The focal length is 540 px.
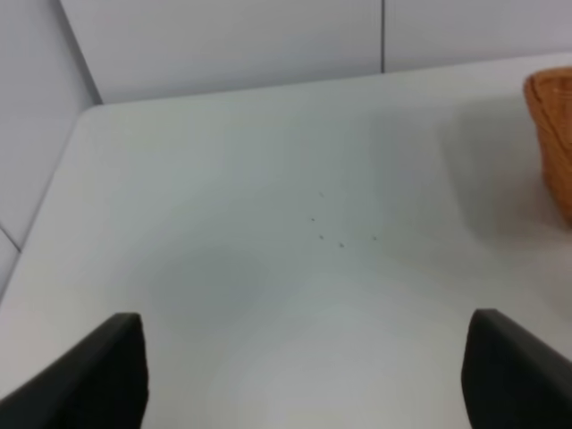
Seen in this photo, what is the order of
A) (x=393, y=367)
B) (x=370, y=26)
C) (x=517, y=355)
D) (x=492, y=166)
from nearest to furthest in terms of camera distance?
(x=517, y=355) < (x=393, y=367) < (x=492, y=166) < (x=370, y=26)

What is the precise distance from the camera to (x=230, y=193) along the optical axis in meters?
0.615

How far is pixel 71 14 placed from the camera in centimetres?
71.9

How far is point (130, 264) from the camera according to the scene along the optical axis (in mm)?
557

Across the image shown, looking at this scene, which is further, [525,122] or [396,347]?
[525,122]

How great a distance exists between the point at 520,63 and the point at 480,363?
0.693 m

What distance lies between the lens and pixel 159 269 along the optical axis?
0.547 meters

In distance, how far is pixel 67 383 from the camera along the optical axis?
0.090 m

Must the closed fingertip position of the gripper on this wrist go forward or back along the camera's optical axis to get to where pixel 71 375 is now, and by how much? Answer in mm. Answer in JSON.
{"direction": "back", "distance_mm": 31}

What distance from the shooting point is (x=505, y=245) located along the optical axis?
1.677 ft

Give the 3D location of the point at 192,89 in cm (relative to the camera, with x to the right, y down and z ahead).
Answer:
(-14.3, -18.7, 79.4)

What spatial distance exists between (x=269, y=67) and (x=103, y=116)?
24.4 cm

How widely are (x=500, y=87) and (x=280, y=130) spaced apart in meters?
0.281

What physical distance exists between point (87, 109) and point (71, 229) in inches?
9.69

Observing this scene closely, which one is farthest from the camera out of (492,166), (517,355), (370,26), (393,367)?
(370,26)

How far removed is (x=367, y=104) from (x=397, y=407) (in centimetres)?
40.7

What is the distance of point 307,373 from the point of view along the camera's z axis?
0.449 metres

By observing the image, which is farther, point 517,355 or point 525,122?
point 525,122

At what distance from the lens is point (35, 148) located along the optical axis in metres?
0.630

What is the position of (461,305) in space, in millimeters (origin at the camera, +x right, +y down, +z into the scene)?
(148, 76, 474)

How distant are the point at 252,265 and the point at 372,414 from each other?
185mm

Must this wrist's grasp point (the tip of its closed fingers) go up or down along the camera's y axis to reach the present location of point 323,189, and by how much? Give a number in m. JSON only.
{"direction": "up", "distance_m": 0.062}

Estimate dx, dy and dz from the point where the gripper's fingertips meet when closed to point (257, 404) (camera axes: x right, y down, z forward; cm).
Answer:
(-3.0, 11.9, 31.3)

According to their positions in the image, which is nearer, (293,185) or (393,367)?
(393,367)

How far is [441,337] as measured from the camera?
456 millimetres

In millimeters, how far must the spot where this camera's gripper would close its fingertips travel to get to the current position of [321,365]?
342

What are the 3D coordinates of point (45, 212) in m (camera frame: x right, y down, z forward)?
(-0.285, -0.007, 0.634)
